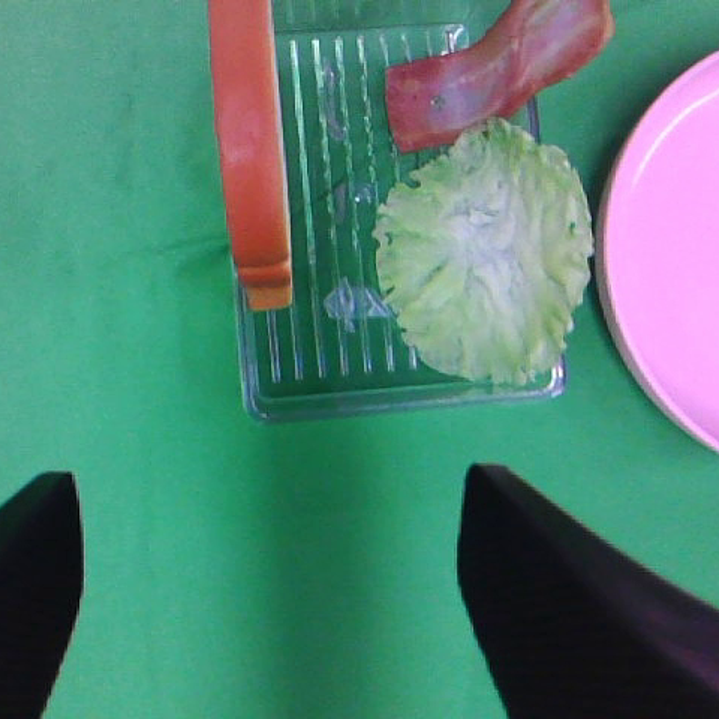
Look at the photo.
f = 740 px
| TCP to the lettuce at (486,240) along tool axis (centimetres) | 22.9 |
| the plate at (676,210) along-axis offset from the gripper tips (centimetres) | 24.9 |
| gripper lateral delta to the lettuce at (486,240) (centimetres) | right: 10.3 |
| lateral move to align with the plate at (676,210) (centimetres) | right: 19.9 |
